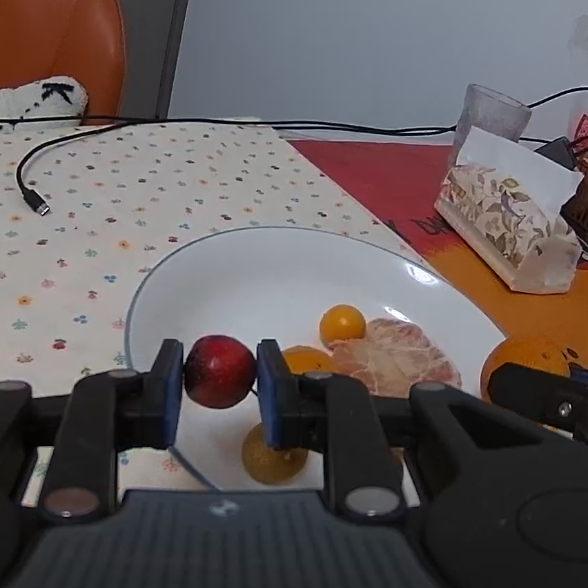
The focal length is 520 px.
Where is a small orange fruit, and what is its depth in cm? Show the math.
Position in the image: (341, 324)
Endpoints: (319, 329), (364, 317)
Span in the image = √((364 - 319)² + (329 - 317)²) = 47 px
Actual span ≈ 2.5 cm
Distance from the camera = focal length × actual span / span in the image = 520 × 2.5 / 47 = 27.7 cm
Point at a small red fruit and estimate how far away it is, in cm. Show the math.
Position in the image: (219, 371)
Endpoints: (188, 357), (250, 388)
Span in the image = √((250 - 188)² + (388 - 357)²) = 69 px
Actual span ≈ 1.9 cm
Distance from the camera = focal length × actual span / span in the image = 520 × 1.9 / 69 = 14.3 cm
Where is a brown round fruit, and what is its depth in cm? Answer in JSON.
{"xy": [268, 464], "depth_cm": 18.5}
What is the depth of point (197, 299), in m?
0.26
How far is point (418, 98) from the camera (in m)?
0.95
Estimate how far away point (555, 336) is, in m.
0.34
